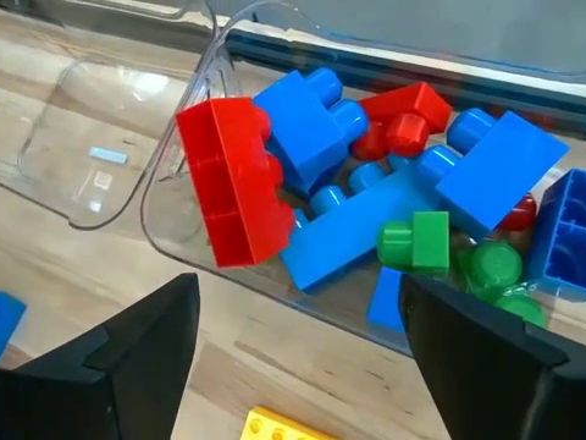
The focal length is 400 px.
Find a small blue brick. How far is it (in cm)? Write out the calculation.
Pixel: (385, 303)
Edges: (384, 325), (397, 272)
Apparent size = √((397 - 384)² + (325 - 272)²) = 55 px
Physical size ≈ 3.0 cm
Distance from the camera = focal length · physical size / apparent size = 400 · 3.0 / 55 = 21.8 cm
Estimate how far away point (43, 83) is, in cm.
43.4
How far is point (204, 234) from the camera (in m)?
0.335
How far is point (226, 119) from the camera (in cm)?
22.1
